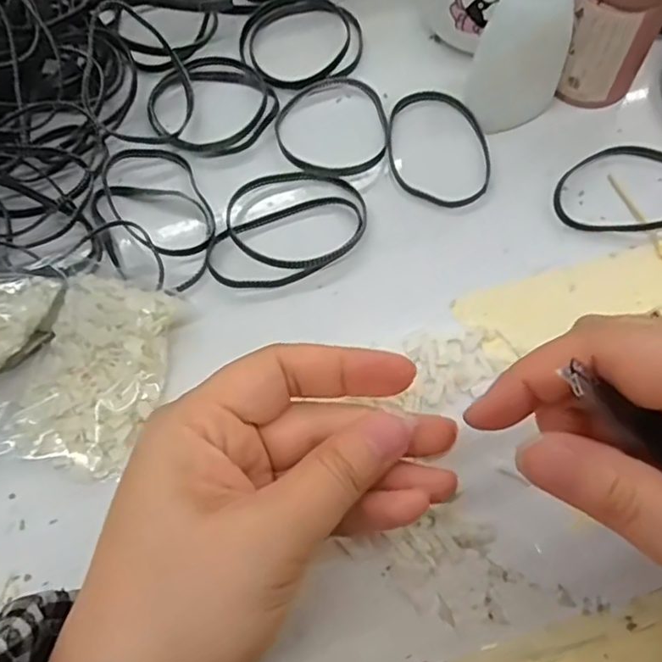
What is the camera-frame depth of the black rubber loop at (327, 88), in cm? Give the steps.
Opposite edges: (274, 127), (388, 127)
Physical span parallel to the image plane ≈ 5.7 cm
Span in the image = 388 - 274 = 114 px
Focal length ≈ 610 px
Depth = focal length × physical span / span in the image = 610 × 5.7 / 114 = 30.5 cm
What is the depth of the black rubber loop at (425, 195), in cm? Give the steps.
Opposite edges: (438, 91), (438, 207)
Physical span parallel to the image plane ≈ 5.6 cm
Span in the image = 207 - 91 = 116 px
Depth = focal length × physical span / span in the image = 610 × 5.6 / 116 = 29.4 cm
